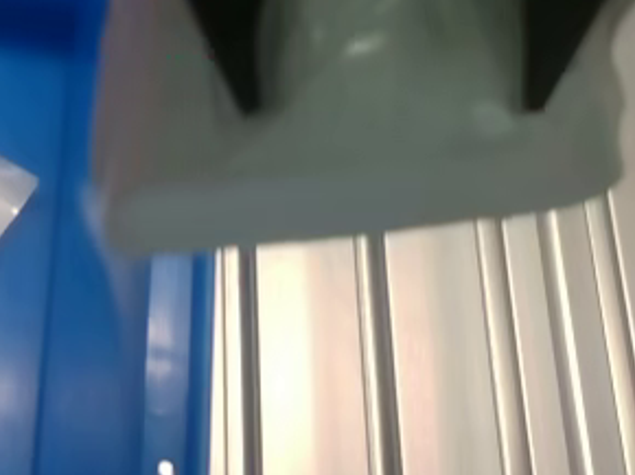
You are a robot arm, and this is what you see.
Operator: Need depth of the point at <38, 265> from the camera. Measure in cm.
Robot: 35.4 cm
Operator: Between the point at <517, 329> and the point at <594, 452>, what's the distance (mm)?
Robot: 41 mm
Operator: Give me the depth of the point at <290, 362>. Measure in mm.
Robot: 372 mm
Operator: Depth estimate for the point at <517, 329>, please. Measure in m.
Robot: 0.402 m
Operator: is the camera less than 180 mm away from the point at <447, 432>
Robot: no
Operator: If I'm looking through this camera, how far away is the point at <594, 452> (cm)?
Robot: 39.6 cm
